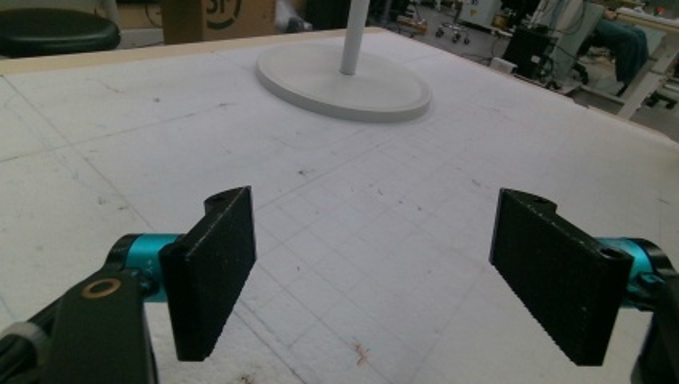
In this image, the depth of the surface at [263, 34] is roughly 178cm.
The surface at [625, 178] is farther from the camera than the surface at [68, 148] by 14cm.
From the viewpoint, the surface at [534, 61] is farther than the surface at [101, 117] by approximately 241cm.
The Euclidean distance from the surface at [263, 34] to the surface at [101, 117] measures 171cm.
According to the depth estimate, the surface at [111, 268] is 7cm from the camera.
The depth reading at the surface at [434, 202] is 25cm.
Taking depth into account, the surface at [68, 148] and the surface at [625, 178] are 50cm apart.
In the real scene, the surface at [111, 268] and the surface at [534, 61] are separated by 320cm, point to point.
